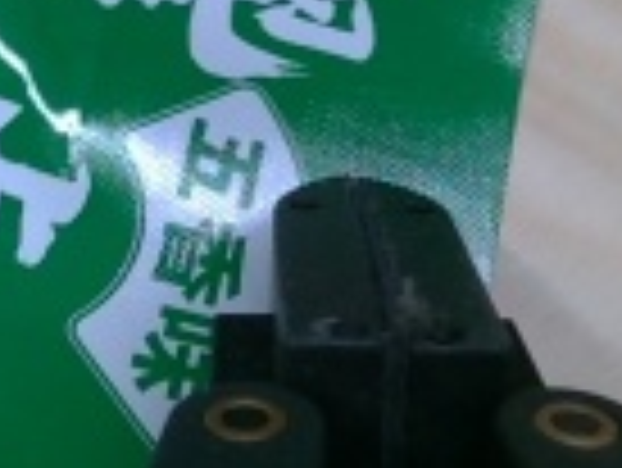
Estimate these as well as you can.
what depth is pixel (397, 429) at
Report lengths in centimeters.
The depth is 8 cm.
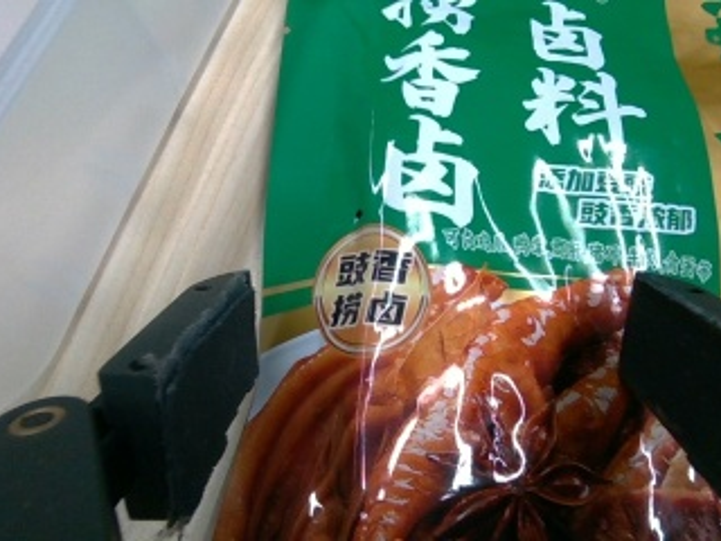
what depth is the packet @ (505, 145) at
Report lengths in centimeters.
The depth is 11 cm.
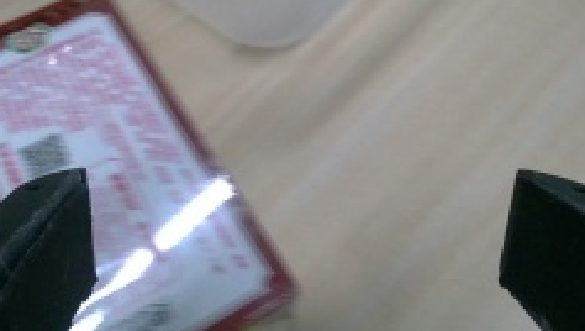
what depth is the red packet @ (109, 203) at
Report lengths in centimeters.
The depth is 14 cm.
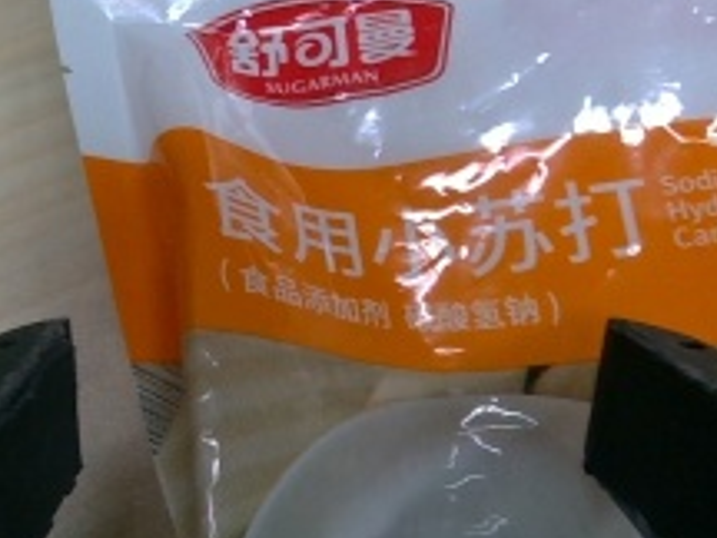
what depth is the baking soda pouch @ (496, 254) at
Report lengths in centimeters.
The depth is 13 cm.
